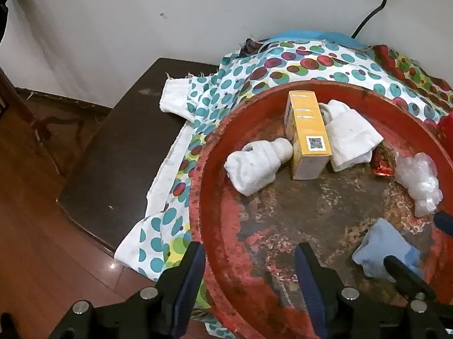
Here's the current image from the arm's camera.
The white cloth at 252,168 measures 1.7in across.
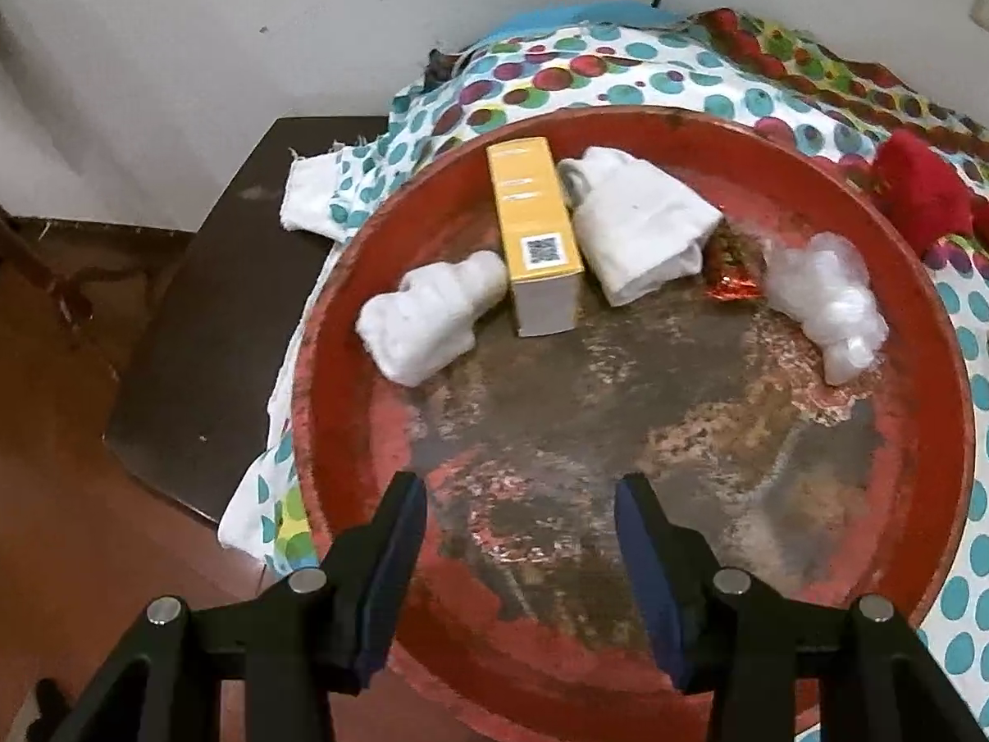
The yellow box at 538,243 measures 1.2in across.
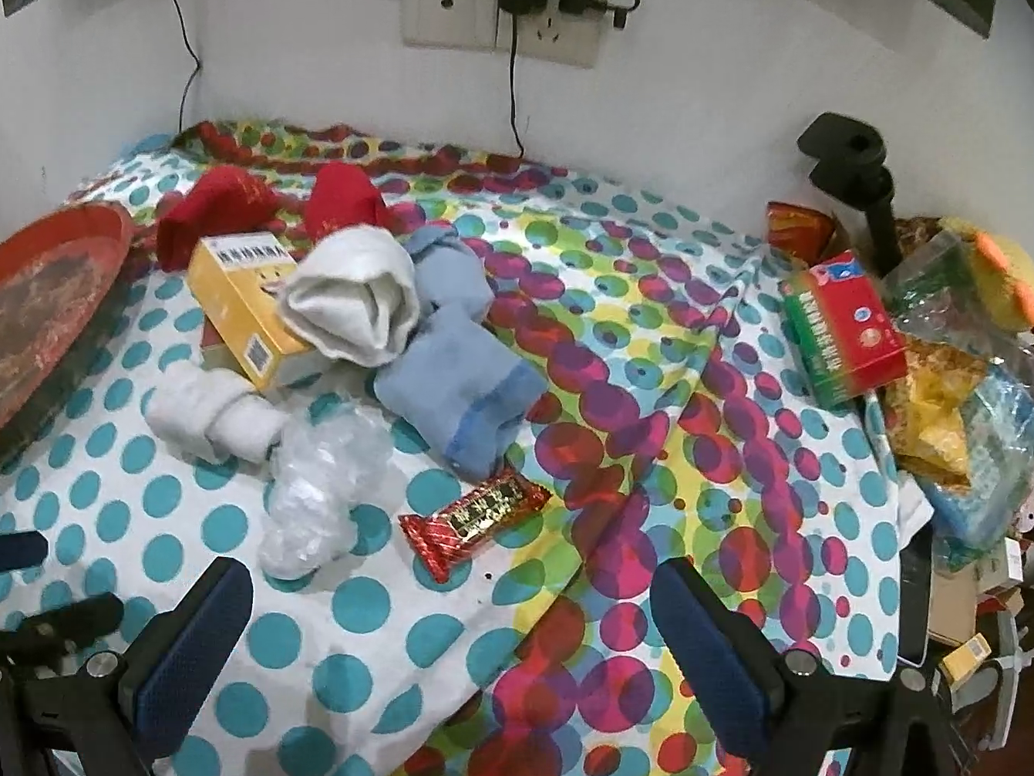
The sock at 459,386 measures 2.6in across.
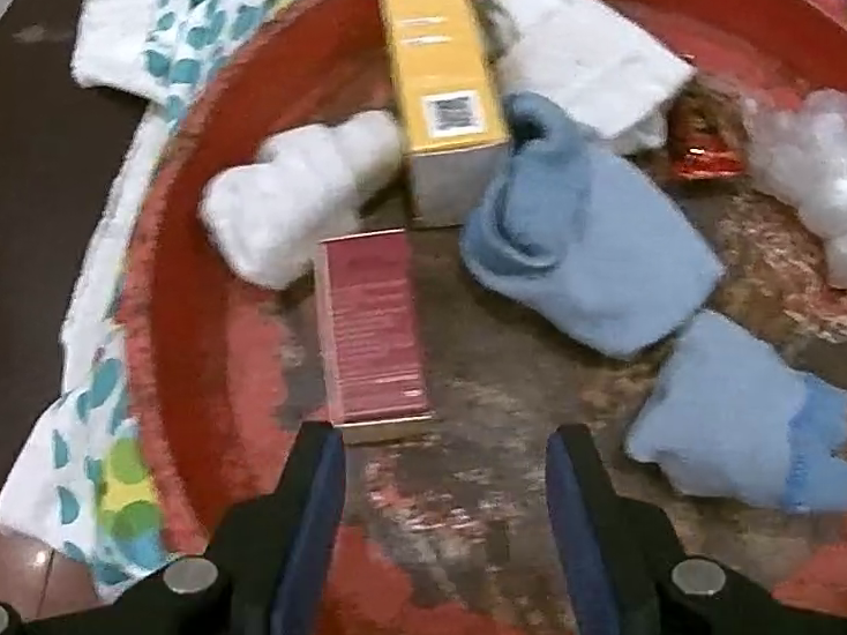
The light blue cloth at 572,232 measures 3.0in across.
